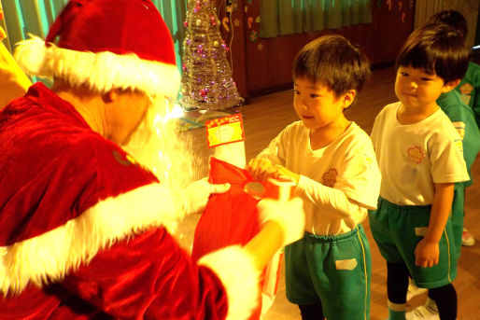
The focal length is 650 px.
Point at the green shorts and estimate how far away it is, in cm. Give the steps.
Position in the image: (406, 238)
Edge pixels: (378, 208), (452, 280)
Apparent size = √((452 - 378)² + (280 - 208)²) = 103 px
True size ≈ 26.1 cm
Depth = focal length · true size / apparent size = 650 · 26.1 / 103 = 164.7 cm
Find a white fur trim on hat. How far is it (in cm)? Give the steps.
Position in the image: (98, 69)
Edge pixels: (14, 54), (178, 82)
Apparent size = √((178 - 14)² + (82 - 54)²) = 166 px
True size ≈ 27.8 cm
Depth = focal length · true size / apparent size = 650 · 27.8 / 166 = 108.9 cm
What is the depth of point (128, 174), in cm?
102.5
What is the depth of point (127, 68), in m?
1.07
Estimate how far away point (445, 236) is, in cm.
162.9
